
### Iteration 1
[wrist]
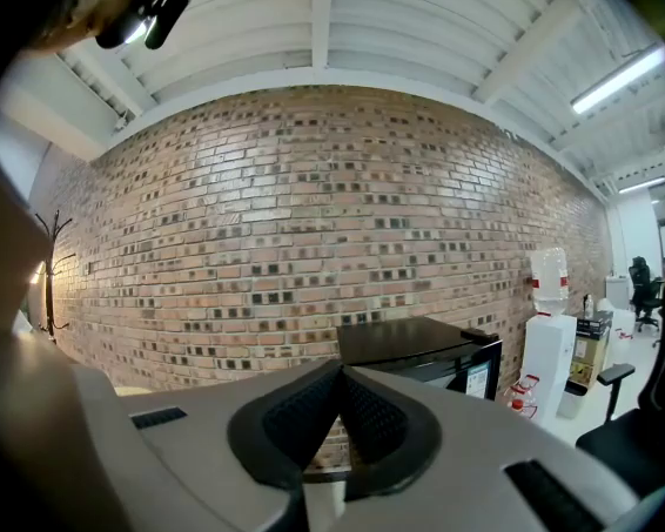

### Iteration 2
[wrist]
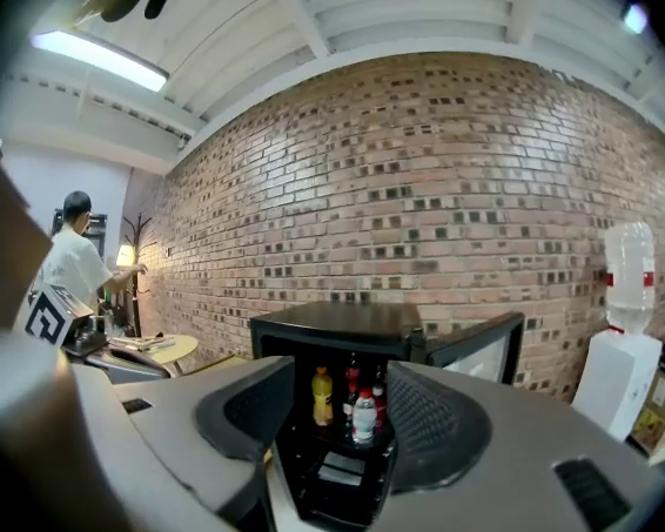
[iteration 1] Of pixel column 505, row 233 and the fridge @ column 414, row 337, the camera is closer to the fridge @ column 414, row 337.
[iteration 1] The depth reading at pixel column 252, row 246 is 76 centimeters.
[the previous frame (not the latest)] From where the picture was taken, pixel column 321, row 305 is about 75 centimeters away.
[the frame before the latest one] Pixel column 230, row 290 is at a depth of 73 centimeters.
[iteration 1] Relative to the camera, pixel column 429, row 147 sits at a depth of 85 centimeters.
